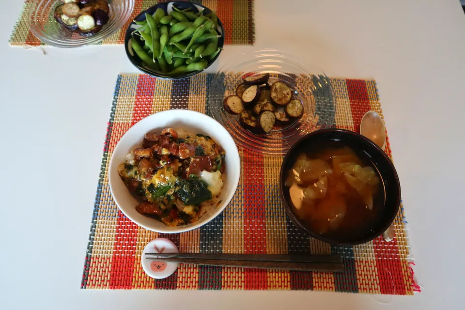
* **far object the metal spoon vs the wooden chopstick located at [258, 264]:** metal spoon
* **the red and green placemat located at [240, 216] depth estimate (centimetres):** 34.5
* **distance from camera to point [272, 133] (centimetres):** 36.9
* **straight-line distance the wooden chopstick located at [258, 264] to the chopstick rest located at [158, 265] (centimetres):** 10.7
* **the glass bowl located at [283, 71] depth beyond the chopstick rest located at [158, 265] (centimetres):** 8.6
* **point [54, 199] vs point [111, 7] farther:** point [111, 7]
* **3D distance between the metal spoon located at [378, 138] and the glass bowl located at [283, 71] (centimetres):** 14.9
